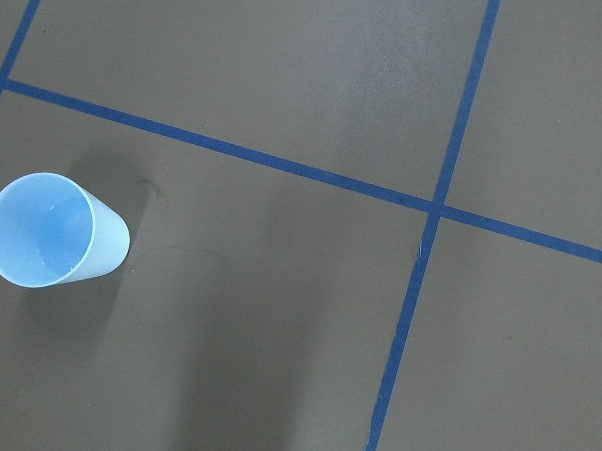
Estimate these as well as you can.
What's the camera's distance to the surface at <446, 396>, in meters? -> I'd say 0.364 m.
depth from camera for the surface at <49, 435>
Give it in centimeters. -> Approximately 36.9 cm.
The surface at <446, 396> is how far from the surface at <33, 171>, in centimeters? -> It's about 39.4 cm.
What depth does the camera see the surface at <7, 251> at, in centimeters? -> Looks like 32.4 cm.
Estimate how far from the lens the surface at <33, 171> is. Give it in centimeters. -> Estimated at 40.1 cm.
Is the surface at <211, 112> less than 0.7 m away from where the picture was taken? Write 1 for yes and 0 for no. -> 1
